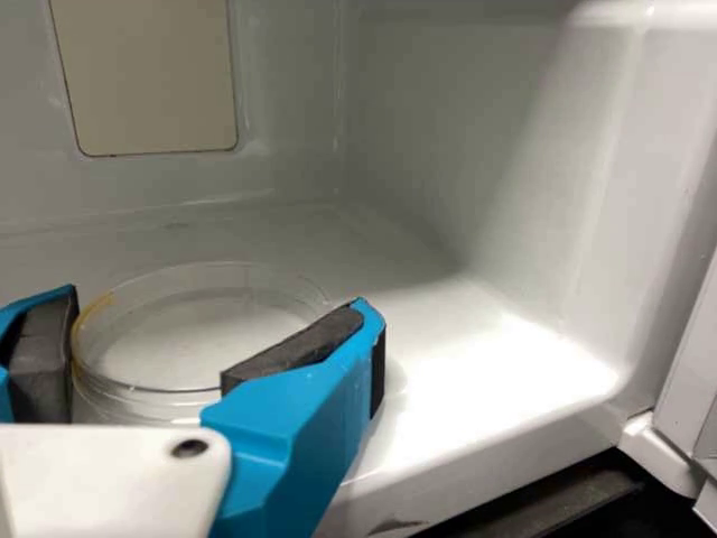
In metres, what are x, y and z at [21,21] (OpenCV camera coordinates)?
(-0.190, -0.139, 0.287)

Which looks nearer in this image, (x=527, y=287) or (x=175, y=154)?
(x=527, y=287)

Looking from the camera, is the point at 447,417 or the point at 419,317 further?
the point at 419,317

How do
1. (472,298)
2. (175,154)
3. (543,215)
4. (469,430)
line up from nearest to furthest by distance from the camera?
(469,430)
(543,215)
(472,298)
(175,154)

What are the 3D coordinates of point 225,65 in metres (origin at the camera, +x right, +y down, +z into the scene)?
(-0.087, -0.135, 0.343)

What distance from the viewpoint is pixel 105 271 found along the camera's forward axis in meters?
0.28

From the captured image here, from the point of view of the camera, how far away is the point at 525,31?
0.21 m

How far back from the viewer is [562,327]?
0.22 metres

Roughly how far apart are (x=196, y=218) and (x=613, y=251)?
270mm

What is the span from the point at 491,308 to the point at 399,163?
126 millimetres

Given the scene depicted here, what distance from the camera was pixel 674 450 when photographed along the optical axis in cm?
19.7

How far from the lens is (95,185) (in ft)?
1.12

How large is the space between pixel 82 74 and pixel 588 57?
0.935 ft

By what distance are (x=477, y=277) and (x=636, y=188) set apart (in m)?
0.11

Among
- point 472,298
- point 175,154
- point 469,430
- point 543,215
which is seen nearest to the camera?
point 469,430

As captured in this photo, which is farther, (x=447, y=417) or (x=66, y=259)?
(x=66, y=259)

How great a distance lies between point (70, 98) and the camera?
314mm

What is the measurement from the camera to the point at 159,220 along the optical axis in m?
0.35

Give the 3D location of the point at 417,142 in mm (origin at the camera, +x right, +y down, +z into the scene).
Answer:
(38, -74, 308)

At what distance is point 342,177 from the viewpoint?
0.41 m

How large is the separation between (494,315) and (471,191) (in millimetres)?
67

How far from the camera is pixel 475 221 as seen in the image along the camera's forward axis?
266mm

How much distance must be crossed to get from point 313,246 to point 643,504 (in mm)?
215
